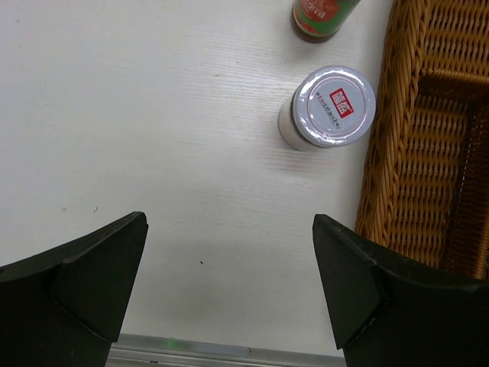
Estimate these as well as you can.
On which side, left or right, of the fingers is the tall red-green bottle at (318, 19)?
right
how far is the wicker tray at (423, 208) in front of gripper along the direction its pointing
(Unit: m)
0.105 meters
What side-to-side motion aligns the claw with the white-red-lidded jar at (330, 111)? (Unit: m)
right 0.074 meters
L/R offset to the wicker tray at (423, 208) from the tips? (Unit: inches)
right 8.0 inches
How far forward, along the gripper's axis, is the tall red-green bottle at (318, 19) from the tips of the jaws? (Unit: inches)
8.0 inches
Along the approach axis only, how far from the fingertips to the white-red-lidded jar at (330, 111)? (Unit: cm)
10.5 centimeters
